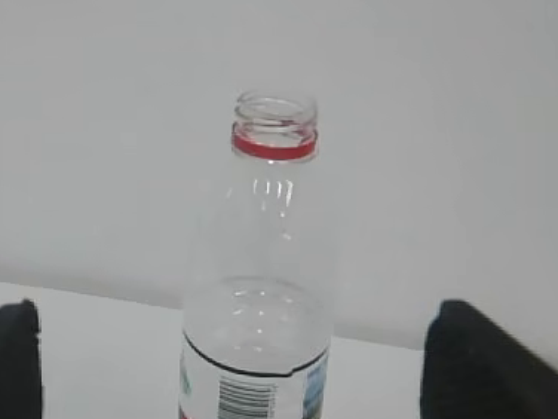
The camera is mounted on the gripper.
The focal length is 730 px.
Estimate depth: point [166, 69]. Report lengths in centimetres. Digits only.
46.0
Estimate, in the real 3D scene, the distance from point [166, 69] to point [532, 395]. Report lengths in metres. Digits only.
0.400
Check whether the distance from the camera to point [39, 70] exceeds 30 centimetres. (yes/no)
Yes.
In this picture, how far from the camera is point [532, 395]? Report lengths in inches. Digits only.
3.5
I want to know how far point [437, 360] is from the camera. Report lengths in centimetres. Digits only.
11.4
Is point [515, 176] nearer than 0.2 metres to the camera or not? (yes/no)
No.
